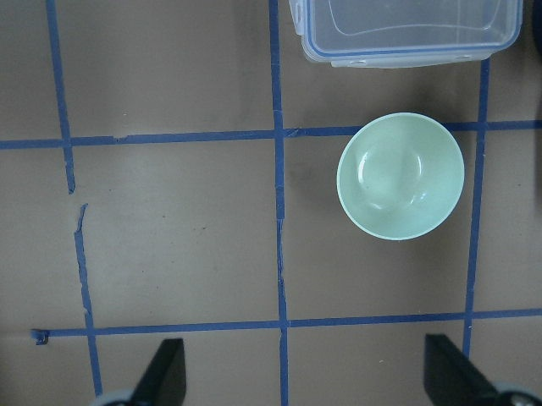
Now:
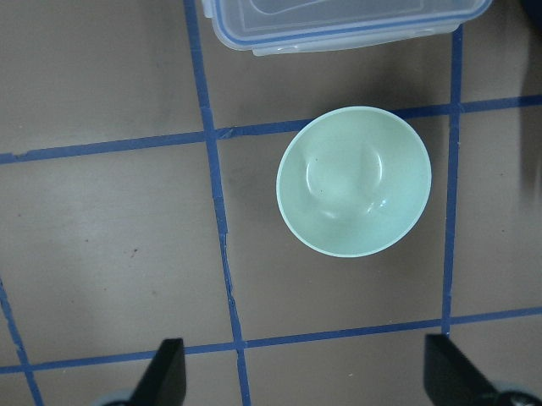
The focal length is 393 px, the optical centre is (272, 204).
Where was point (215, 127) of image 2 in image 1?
[284, 127]
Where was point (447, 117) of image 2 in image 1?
[475, 132]
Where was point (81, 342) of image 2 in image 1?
[144, 310]
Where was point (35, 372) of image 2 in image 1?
[97, 337]
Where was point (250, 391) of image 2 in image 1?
[288, 370]
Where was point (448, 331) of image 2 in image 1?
[470, 325]
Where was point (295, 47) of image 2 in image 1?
[364, 62]
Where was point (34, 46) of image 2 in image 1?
[147, 52]
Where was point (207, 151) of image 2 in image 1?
[274, 147]
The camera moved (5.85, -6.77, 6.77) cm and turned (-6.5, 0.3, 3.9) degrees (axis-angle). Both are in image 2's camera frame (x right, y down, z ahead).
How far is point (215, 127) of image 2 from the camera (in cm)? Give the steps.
Same point in image 1: (284, 127)
Lens distortion: small
With the camera's turn undone = (284, 127) rotated by (6.5, -0.3, -3.9) degrees = (275, 79)
Disparity in x = 275 - 215 = 60 px
Pixels from centre = 275 - 272 = 3 px
Depth = (focal length * move right - pixels from centre * move ahead) / disparity = (393 * 5.85 - 3 * 6.77) / 60 = (2299.05 - 20.31) / 60 = 2278.74 / 60 = 38.0 cm
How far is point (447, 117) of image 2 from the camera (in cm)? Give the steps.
Same point in image 1: (475, 132)
Lens distortion: small
With the camera's turn undone = (475, 132) rotated by (6.5, -0.3, -3.9) degrees = (471, 71)
Disparity in y = 71 - 117 = -46 px
Pixels from centre = 71 - 204 = -133 px
Depth = (focal length * move down - pixels from centre * move ahead) / disparity = (393 * (-6.77) - (-133) * 6.77) / (-46) = (-2660.61 - (-900.41)) / (-46) = -1760.2 / (-46) = 38.3 cm
